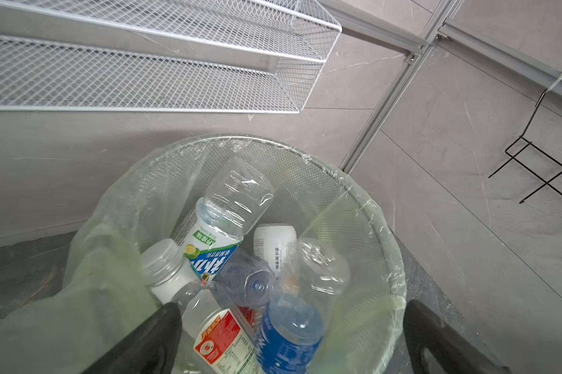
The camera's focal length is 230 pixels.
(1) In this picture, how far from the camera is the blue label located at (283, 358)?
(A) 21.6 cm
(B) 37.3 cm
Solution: A
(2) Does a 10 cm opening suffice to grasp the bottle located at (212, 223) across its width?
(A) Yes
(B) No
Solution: A
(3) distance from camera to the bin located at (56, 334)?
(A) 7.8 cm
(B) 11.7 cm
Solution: B
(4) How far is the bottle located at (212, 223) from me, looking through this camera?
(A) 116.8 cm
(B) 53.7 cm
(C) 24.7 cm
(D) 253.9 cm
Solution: C
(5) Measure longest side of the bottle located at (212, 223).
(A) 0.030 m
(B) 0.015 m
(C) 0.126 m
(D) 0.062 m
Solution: C
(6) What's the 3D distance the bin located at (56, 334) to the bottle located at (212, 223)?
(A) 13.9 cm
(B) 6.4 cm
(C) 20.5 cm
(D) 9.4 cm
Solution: A
